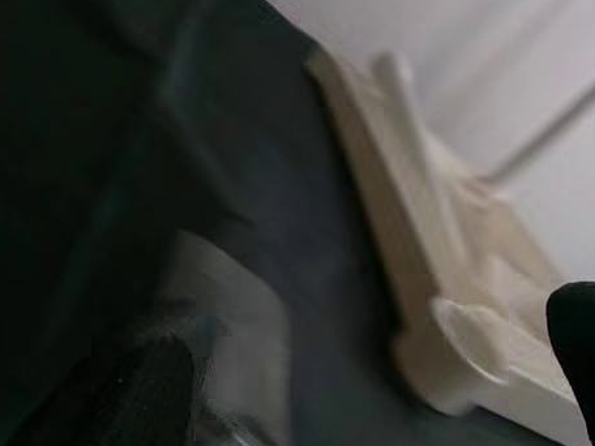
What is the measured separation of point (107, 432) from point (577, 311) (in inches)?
2.97

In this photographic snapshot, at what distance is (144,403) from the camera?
7.0 cm

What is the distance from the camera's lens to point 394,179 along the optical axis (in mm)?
424

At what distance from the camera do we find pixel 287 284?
11.13 inches

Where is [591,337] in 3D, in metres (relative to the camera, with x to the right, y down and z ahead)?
(0.048, 0.019, 0.082)

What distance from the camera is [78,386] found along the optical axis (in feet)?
0.226

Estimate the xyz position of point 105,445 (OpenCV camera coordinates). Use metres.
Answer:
(-0.022, 0.026, 0.062)

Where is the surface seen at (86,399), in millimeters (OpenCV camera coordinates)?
(-26, 22, 67)

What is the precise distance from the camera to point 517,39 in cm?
81.2

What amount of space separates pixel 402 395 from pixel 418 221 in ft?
0.450

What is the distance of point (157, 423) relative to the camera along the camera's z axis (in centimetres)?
7.4

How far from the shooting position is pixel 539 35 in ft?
2.659

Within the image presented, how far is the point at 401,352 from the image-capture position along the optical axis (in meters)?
0.304

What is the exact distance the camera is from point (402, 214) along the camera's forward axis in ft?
1.255
